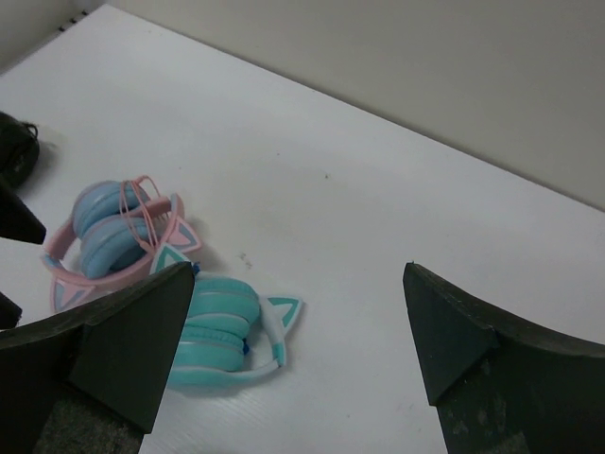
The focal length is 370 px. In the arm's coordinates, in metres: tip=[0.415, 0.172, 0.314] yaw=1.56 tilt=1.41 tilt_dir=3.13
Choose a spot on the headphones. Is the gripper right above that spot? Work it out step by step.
Headphones: pixel (120, 224)
Spot straight below the gripper: (300, 380)
Offset right in the picture ≈ -0.202 m
Offset up in the picture ≈ 0.146 m
Picture right, in the arm's axes = (cos(yaw), sin(yaw)) = (cos(1.56), sin(1.56)) = (0.011, 1.000)
Picture up, in the arm's axes = (-sin(yaw), cos(yaw)) = (-1.000, 0.011)
Move = offset right · picture right + offset up · picture up = -0.202 · (0.011, 1.000) + 0.146 · (-1.000, 0.011) = (-0.148, -0.200) m
New position = tip + move = (0.415, 0.172) + (-0.148, -0.200) = (0.267, -0.028) m
Distance to move = √((-0.148)² + (-0.200)²) = 0.249 m
Lined up (within 0.02 m)? 0.249 ≥ 0.02, so no
